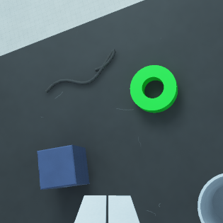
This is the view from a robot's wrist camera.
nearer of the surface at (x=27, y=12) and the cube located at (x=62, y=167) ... The cube located at (x=62, y=167)
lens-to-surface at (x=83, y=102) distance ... 0.560 m
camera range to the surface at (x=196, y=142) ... 0.500 m
